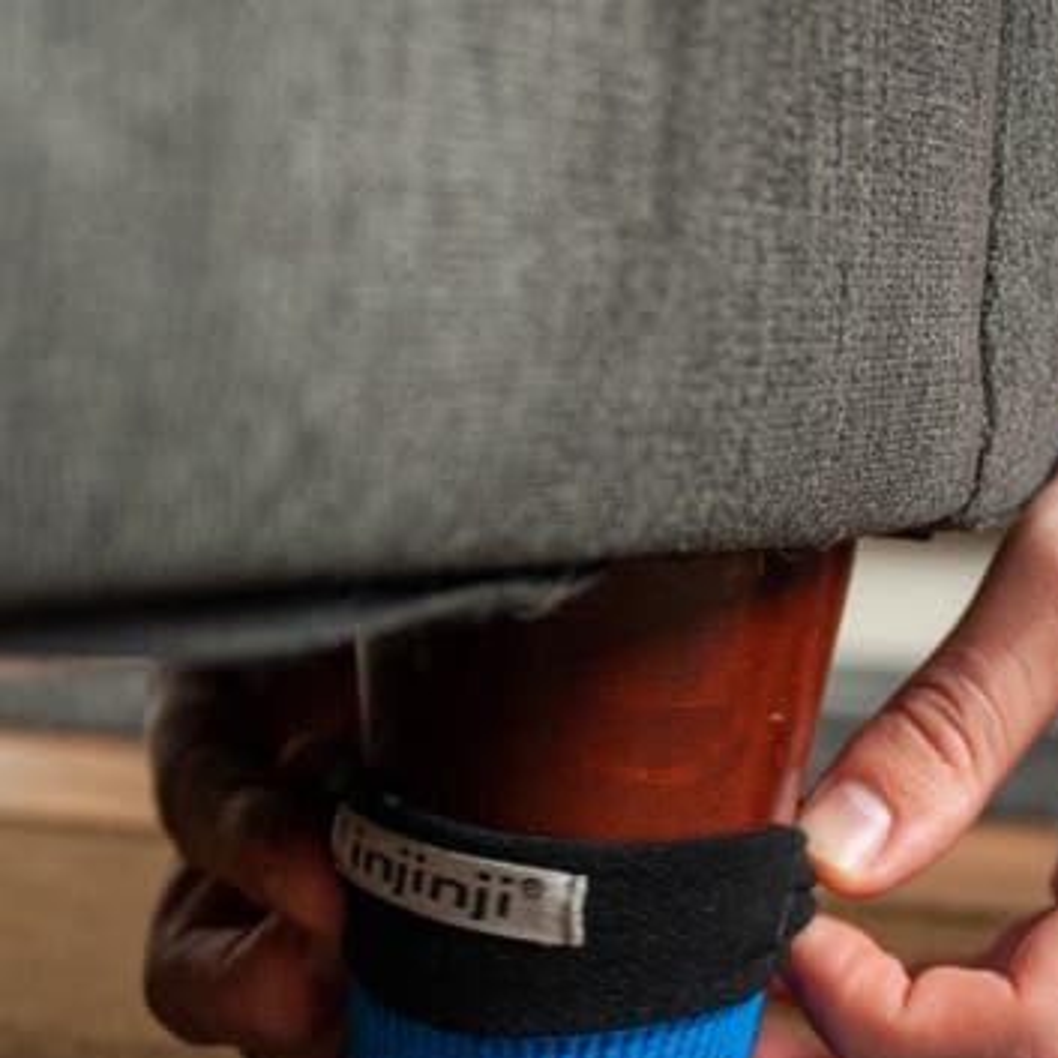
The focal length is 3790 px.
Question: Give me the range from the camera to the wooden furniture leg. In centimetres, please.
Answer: 66.4 cm

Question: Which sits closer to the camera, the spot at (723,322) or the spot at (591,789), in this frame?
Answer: The spot at (723,322)

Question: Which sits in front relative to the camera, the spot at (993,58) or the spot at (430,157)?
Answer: The spot at (430,157)

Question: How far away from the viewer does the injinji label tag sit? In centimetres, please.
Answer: 64.8 cm

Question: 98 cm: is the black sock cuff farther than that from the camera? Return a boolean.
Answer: False

